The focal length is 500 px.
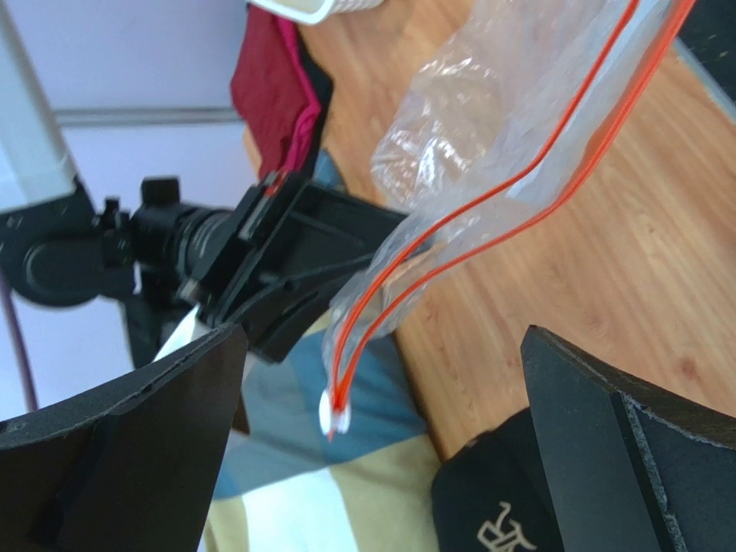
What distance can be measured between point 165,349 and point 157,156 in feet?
2.719

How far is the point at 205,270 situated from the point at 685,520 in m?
0.245

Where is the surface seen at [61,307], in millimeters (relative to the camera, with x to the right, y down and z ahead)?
(-178, 18, 294)

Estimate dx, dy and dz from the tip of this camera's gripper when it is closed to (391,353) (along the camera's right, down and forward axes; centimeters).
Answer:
(2.5, 7.9, 49.2)

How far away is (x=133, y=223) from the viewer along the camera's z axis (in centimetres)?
33.3

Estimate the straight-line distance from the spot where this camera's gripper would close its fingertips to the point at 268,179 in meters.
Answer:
0.170

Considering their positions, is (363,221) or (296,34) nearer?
(363,221)

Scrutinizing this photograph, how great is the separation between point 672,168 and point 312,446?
18.44 inches

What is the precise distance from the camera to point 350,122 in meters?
0.672

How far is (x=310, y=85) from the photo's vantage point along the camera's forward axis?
0.710 m

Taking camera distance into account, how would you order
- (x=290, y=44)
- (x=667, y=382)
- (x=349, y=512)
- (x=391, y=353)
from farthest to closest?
(x=290, y=44) → (x=391, y=353) → (x=349, y=512) → (x=667, y=382)

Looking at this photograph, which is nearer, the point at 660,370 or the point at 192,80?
the point at 660,370

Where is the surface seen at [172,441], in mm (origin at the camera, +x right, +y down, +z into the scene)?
(-39, 33, 99)

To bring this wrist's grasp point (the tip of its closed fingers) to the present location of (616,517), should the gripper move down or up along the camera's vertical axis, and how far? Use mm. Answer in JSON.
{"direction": "down", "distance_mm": 24}

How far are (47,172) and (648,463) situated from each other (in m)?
0.312

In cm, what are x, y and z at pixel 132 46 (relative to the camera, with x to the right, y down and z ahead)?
(-50.0, -48.8, 107.4)

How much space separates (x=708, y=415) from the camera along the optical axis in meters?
0.085

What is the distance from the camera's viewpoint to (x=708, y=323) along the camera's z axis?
323 millimetres

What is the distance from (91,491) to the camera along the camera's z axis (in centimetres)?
7.3

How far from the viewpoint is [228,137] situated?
111.2 cm

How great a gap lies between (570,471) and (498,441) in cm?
41.9

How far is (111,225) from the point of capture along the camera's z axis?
30.9cm

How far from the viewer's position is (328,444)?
58.9 centimetres

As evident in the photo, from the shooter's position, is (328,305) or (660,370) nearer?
(328,305)

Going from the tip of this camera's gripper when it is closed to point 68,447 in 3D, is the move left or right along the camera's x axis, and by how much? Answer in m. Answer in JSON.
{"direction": "left", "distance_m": 0.046}

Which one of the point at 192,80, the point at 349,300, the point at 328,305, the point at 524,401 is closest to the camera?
the point at 349,300

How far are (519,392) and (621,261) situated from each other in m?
0.179
